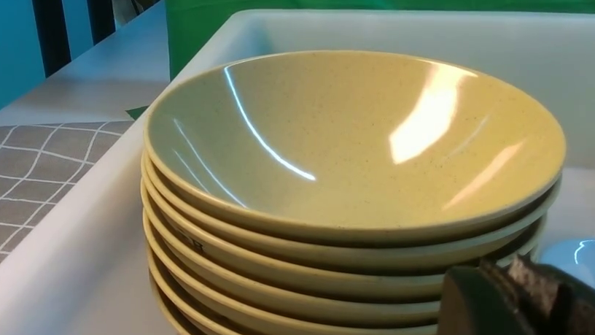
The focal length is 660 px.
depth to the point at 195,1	750 mm.
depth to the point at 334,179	444 mm.
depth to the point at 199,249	325 mm.
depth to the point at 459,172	408 mm.
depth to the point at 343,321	297 mm.
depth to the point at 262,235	294 mm.
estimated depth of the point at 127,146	402 mm.
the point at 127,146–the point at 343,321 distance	182 mm.
